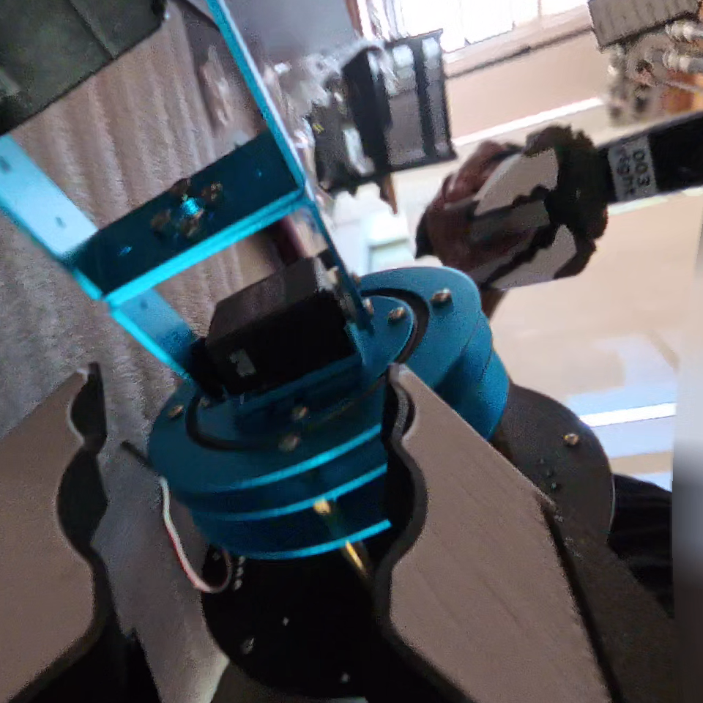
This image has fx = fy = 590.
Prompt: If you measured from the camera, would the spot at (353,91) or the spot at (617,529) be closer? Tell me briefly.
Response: Pretty sure it's the spot at (617,529).

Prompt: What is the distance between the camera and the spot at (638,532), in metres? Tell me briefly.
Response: About 0.484 m from the camera.

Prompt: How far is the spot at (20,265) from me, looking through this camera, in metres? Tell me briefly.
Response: I'd estimate 0.159 m.

